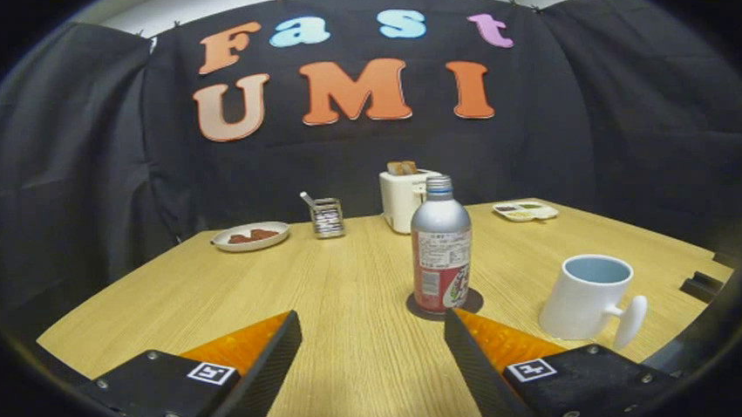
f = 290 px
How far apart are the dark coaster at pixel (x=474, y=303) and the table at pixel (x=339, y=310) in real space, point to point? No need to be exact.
16 cm
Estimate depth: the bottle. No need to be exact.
27 cm
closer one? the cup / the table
the cup
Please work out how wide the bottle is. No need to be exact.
6 cm
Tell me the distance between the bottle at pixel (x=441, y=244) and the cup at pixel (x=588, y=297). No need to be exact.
15 cm
